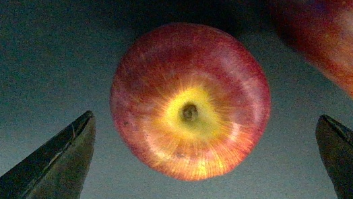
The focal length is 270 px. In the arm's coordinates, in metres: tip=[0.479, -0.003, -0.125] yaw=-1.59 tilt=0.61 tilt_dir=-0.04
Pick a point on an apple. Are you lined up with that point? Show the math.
Apple: pixel (190, 99)
Spot straight below the gripper: (200, 117)
Offset right in the image ≈ -0.004 m
Offset up in the image ≈ 0.008 m
Image right, in the arm's axes = (cos(yaw), sin(yaw)) = (cos(-1.59), sin(-1.59)) = (-0.019, -1.000)
Image up, in the arm's axes = (-sin(yaw), cos(yaw)) = (1.000, -0.019)
Move = offset right * image right + offset up * image up = -0.004 * (-0.019, -1.000) + 0.008 * (1.000, -0.019) = (0.008, 0.004) m
New position = tip + move = (0.479, -0.003) + (0.008, 0.004) = (0.487, 0.001) m
Length of the move = sqrt(0.008^2 + 0.004^2) = 0.009 m
Lined up (within 0.02 m)? 0.009 < 0.02, so yes
